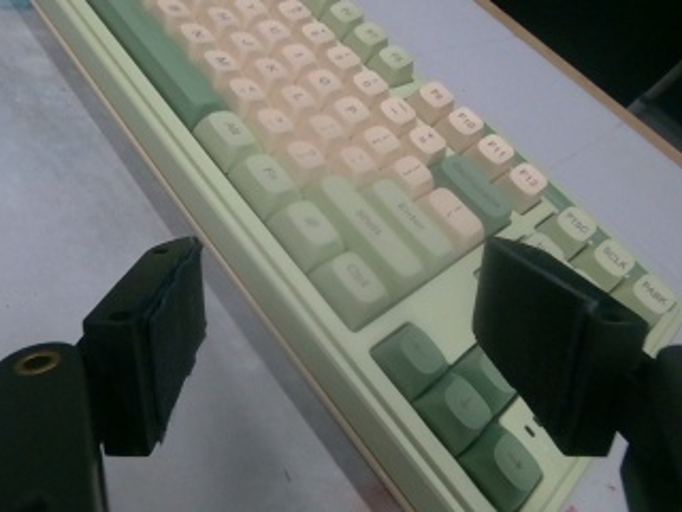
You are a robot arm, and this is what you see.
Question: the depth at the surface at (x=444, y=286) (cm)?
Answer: 16.5

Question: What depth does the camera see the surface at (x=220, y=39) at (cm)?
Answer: 19.8

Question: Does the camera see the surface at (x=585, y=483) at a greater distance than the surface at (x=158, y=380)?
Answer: yes

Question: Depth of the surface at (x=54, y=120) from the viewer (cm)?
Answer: 17.0

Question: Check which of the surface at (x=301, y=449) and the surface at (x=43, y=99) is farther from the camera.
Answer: surface at (x=43, y=99)

